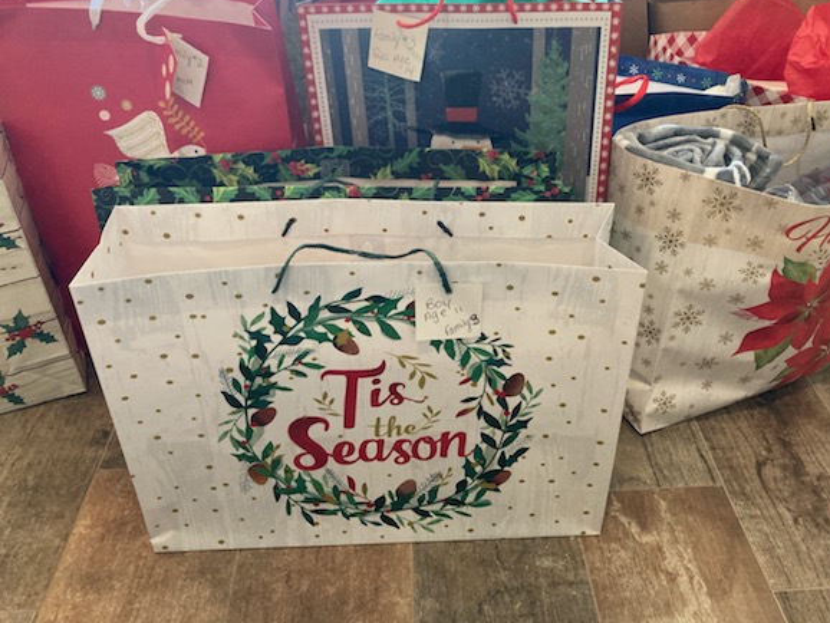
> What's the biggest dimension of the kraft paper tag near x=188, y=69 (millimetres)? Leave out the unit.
78
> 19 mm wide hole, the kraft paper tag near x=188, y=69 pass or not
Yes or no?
no
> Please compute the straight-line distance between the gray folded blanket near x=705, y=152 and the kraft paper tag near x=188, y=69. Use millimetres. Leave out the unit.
545
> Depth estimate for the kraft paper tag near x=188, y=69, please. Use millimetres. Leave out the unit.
1120
